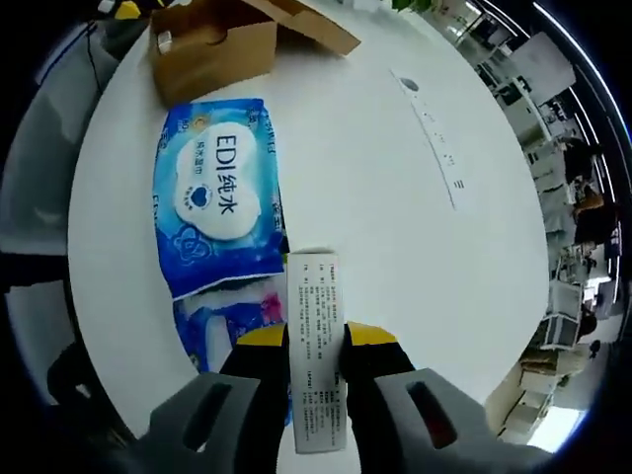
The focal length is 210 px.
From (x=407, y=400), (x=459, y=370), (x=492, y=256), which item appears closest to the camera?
(x=407, y=400)

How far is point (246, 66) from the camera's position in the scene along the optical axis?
0.194 meters

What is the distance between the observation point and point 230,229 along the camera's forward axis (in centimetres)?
15.2

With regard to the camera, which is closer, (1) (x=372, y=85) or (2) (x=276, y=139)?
(2) (x=276, y=139)

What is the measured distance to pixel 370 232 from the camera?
0.219 metres

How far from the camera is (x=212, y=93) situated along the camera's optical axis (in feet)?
0.671

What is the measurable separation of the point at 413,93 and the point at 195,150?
14.41 inches

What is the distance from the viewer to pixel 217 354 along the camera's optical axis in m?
0.116

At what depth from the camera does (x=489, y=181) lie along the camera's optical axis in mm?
302

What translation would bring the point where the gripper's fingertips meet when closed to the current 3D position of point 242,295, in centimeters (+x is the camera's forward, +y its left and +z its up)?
(1.2, 6.5, 1.0)

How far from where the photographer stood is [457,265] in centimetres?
24.4

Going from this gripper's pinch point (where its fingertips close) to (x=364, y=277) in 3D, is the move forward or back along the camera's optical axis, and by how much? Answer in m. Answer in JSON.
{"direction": "forward", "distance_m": 0.082}

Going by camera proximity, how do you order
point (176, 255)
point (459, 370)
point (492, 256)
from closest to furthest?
point (176, 255), point (459, 370), point (492, 256)

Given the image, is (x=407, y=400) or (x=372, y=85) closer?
(x=407, y=400)

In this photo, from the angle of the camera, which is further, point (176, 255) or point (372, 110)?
point (372, 110)

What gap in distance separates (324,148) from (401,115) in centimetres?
15.6

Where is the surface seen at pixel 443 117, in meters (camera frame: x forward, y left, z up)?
(0.298, -0.243, 0.223)

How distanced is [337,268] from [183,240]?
120 millimetres

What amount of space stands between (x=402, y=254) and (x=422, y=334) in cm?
10.9

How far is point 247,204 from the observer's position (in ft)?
0.522

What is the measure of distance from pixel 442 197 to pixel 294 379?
28.5 cm

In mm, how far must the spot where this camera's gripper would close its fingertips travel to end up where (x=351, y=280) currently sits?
82

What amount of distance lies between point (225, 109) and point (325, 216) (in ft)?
0.493

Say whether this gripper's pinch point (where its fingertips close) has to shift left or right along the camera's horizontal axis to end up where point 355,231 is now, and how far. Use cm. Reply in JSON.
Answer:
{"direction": "right", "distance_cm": 2.8}

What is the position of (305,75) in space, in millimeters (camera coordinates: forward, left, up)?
(241, 17, 231)

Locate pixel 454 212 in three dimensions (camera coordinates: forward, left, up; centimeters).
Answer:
(25.7, -20.2, 3.0)

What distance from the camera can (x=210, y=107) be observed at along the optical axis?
15.5 centimetres
